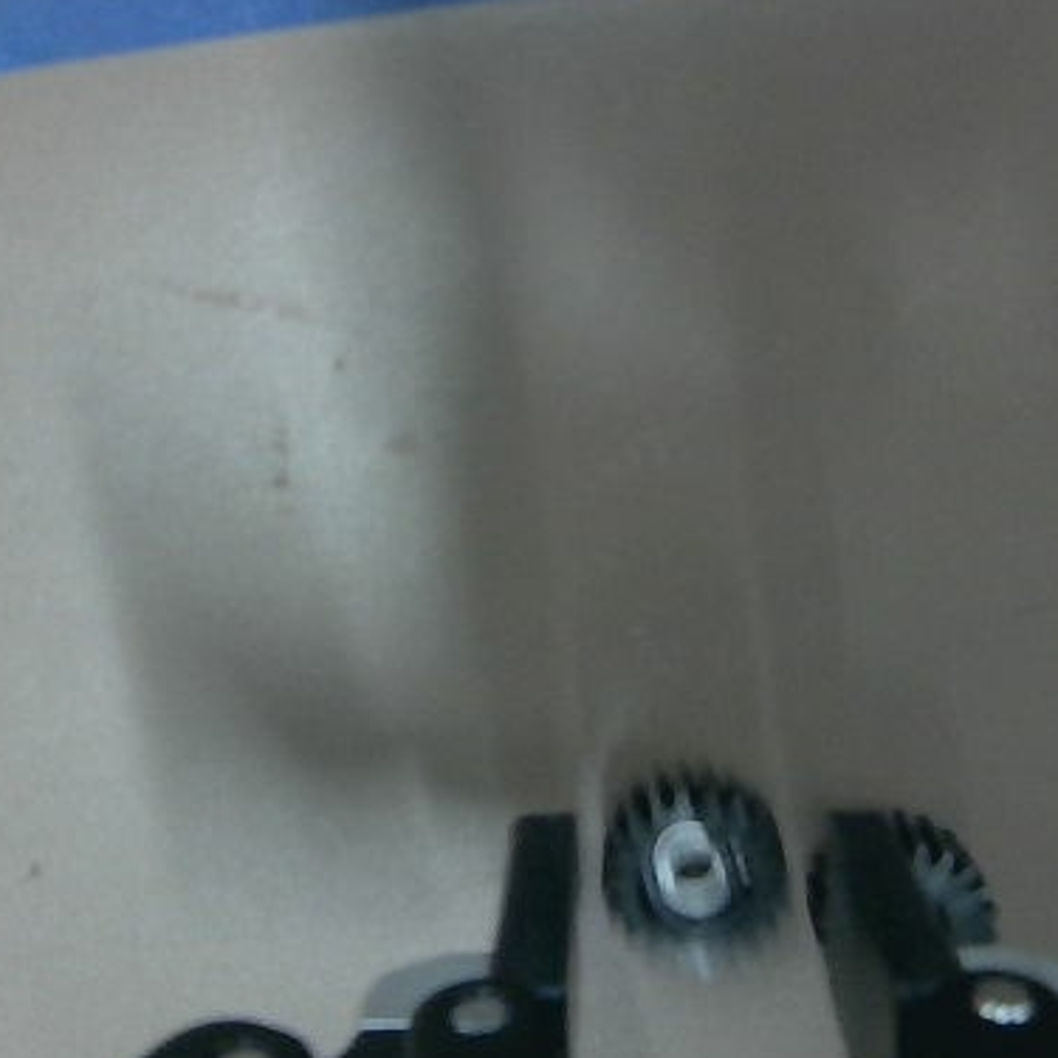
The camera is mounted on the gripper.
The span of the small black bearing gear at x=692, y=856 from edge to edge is 22 millimetres.
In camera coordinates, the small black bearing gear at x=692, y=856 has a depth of 162 millimetres.
